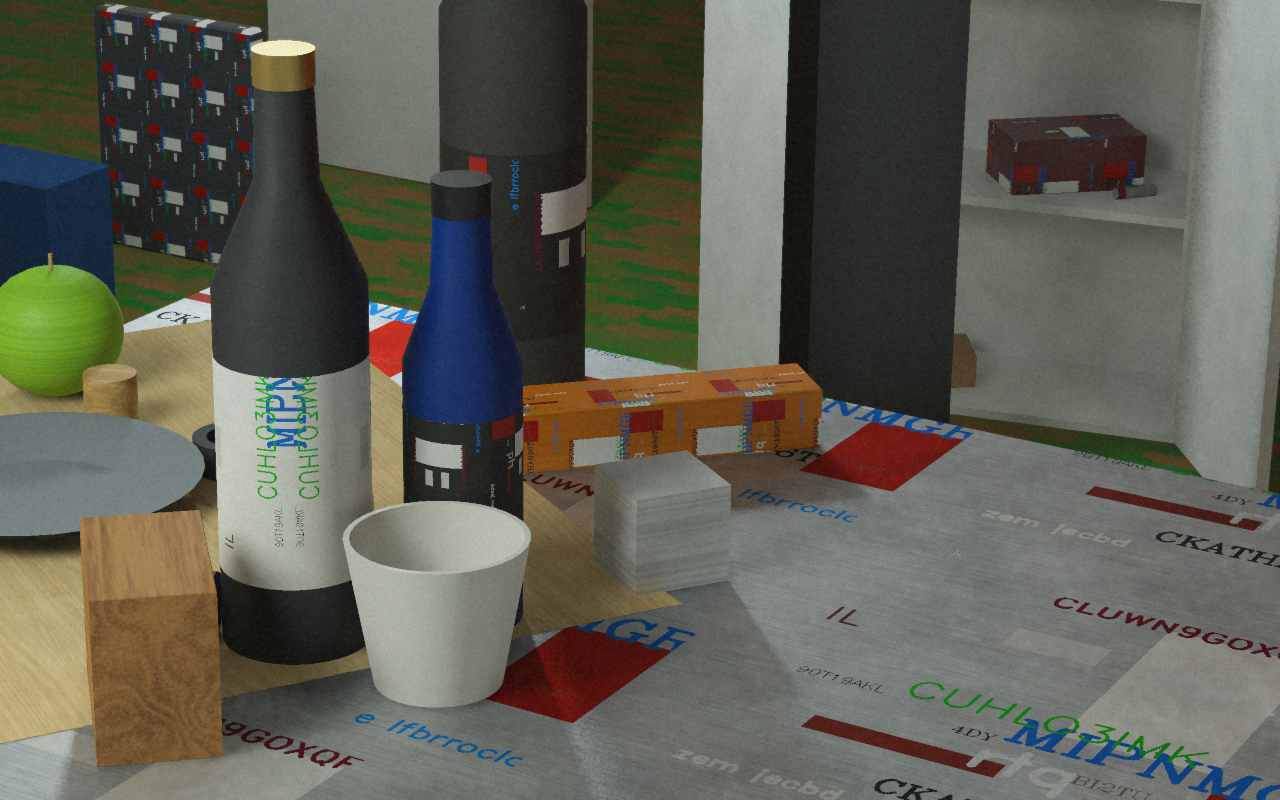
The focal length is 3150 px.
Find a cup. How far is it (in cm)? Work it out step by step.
Location: (437, 613)
Edges: (357, 604), (517, 604)
Apparent span = 517 - 357 = 160 px
Real span ~ 7.6 cm
Depth = focal length * real span / apparent span = 3150 * 7.6 / 160 = 149.6 cm
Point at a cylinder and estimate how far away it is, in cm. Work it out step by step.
Location: (111, 390)
Edges: (83, 393), (137, 391)
Apparent span = sqrt((137 - 83)**2 + (393 - 391)**2) = 54 px
Real span ~ 3.1 cm
Depth = focal length * real span / apparent span = 3150 * 3.1 / 54 = 180.8 cm
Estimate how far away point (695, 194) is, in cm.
444.0
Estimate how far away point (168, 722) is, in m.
1.441
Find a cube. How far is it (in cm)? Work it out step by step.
Location: (661, 522)
Edges: (662, 454), (662, 591)
Apparent span = 591 - 454 = 137 px
Real span ~ 7.5 cm
Depth = focal length * real span / apparent span = 3150 * 7.5 / 137 = 172.4 cm
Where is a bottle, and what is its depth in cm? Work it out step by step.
Location: (289, 388)
Edges: (284, 41), (296, 664)
Apparent span = sqrt((296 - 284)**2 + (664 - 41)**2) = 623 px
Real span ~ 30.6 cm
Depth = focal length * real span / apparent span = 3150 * 30.6 / 623 = 154.7 cm
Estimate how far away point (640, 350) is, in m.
3.822
